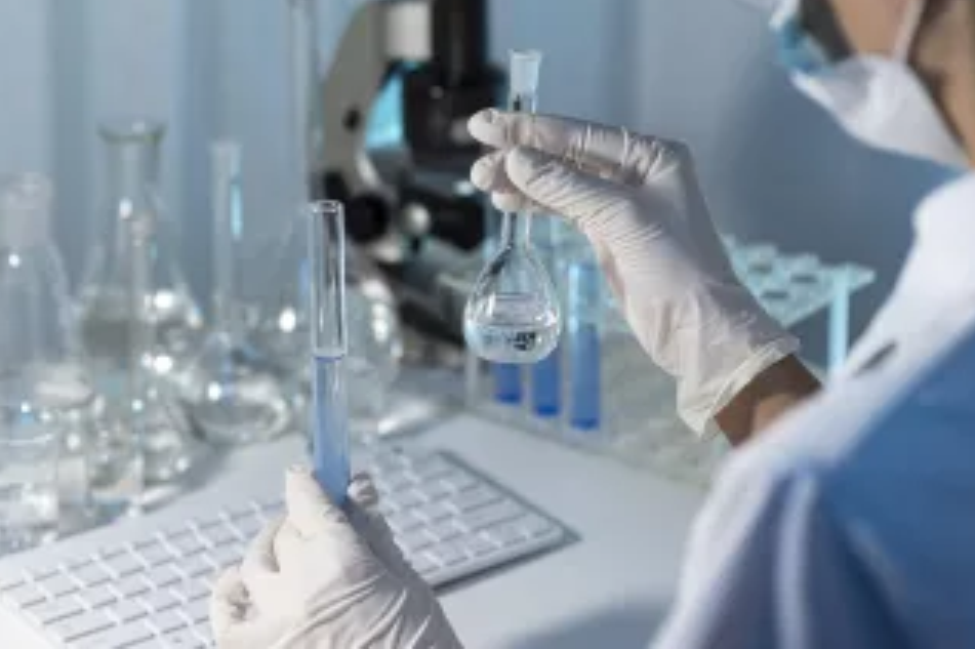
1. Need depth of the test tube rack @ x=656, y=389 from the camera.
1.727 metres
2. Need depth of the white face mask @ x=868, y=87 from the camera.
1.266 metres
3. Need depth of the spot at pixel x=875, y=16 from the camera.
1.240 metres
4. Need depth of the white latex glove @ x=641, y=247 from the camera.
1.472 metres
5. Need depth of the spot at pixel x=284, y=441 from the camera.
1.720 metres
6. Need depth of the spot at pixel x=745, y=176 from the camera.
1.961 metres
